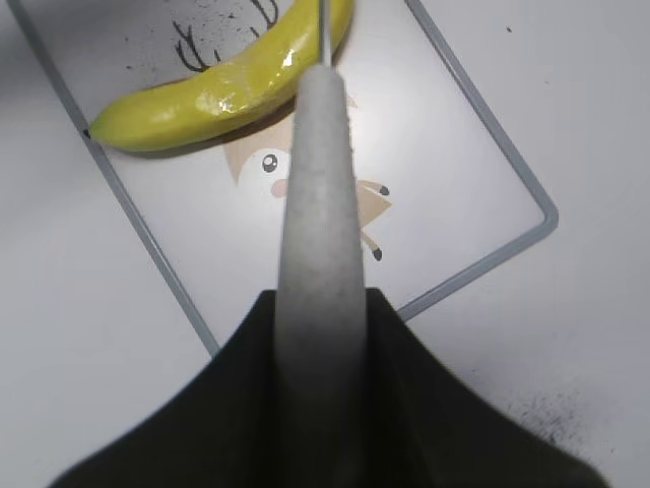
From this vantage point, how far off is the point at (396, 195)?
11.9 in.
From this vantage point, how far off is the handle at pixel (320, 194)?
4.1 in.
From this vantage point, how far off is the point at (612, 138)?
11.5 in.
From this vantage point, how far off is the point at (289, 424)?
3.7 in.
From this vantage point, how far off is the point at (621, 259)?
11.5 in.
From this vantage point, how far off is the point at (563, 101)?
11.7 in.
